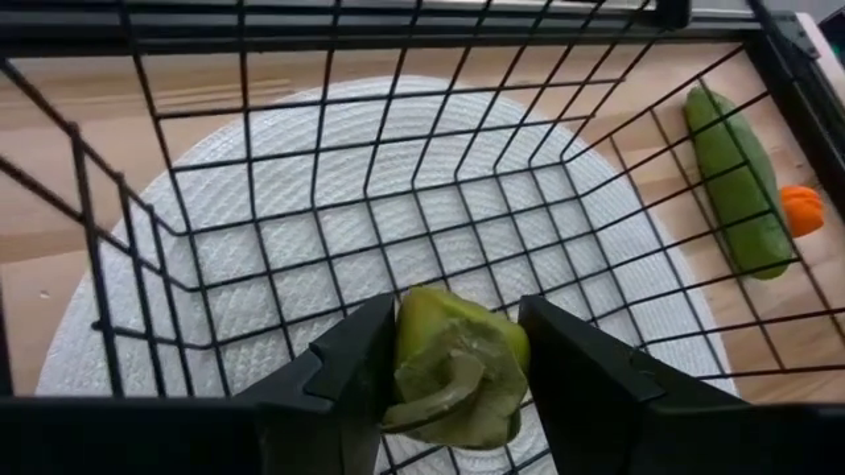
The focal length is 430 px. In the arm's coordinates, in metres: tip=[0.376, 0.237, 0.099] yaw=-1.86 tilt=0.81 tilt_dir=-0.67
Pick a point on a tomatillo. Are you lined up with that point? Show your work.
Tomatillo: pixel (454, 363)
Where the gripper would land if it went straight down: (367, 360)
Gap right in the picture ≈ -0.012 m, after correcting for the viewing angle (in raw pixels, the point is right of the landing spot)
Gap up in the picture ≈ -0.014 m
Picture right, in the arm's axes = (cos(yaw), sin(yaw)) = (cos(-1.86), sin(-1.86)) = (-0.285, -0.958)
Picture up, in the arm's axes = (-sin(yaw), cos(yaw)) = (0.958, -0.285)
Move = gap right · picture right + gap up · picture up = -0.012 · (-0.285, -0.958) + (-0.014) · (0.958, -0.285) = (-0.010, 0.015) m
Target = tip + move = (0.376, 0.237) + (-0.010, 0.015) = (0.366, 0.252) m
Length of the move = √((-0.010)² + 0.015²) = 0.018 m
Lined up (within 0.02 m)? 0.018 < 0.02, so yes
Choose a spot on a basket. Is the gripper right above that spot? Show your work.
Basket: pixel (395, 198)
Where the gripper would land if it went straight down: (367, 360)
Gap right in the picture ≈ 0.010 m
Gap up in the picture ≈ 0.085 m
Picture right, in the arm's axes = (cos(yaw), sin(yaw)) = (cos(-1.86), sin(-1.86)) = (-0.285, -0.958)
Picture up, in the arm's axes = (-sin(yaw), cos(yaw)) = (0.958, -0.285)
Move = gap right · picture right + gap up · picture up = 0.010 · (-0.285, -0.958) + 0.085 · (0.958, -0.285) = (0.079, -0.034) m
Target = tip + move = (0.376, 0.237) + (0.079, -0.034) = (0.455, 0.203) m
Length of the move = √(0.079² + (-0.034)²) = 0.086 m
Lined up (within 0.02 m)? 0.086 ≥ 0.02, so no
